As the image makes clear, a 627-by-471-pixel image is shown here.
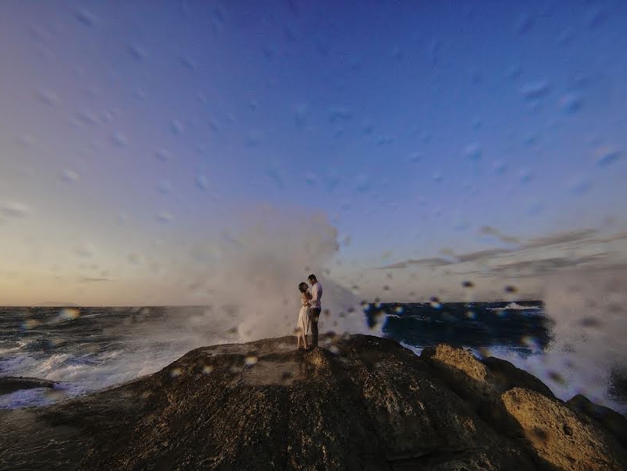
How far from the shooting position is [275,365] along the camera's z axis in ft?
25.8

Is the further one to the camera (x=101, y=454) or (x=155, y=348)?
(x=155, y=348)

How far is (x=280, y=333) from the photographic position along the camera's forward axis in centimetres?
2126

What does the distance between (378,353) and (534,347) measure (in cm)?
2791

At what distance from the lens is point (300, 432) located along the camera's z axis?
525 cm

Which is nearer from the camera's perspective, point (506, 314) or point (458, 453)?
point (458, 453)

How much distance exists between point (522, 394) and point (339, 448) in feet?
14.4

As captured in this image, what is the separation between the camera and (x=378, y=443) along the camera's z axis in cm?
552

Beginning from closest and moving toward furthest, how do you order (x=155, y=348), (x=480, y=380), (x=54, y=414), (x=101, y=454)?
(x=101, y=454), (x=480, y=380), (x=54, y=414), (x=155, y=348)

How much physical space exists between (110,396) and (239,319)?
16563mm

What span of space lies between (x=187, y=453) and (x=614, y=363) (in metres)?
27.7

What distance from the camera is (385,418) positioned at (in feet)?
19.3

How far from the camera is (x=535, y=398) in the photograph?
20.5 ft

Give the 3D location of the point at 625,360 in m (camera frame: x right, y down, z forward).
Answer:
(21.29, 8.74, 20.06)

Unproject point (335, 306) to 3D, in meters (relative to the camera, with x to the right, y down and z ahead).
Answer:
(2.00, 7.03, 27.45)

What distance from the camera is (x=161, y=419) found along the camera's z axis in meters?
6.66

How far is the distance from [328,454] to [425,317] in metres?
59.7

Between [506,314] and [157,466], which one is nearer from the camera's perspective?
[157,466]

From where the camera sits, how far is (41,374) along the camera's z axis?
1730 centimetres

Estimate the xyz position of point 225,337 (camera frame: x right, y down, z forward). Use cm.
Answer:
(-793, 938, 2547)

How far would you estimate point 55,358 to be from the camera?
69.4 ft

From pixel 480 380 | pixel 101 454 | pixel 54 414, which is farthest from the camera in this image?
pixel 54 414

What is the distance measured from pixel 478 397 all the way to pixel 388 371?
7.58ft
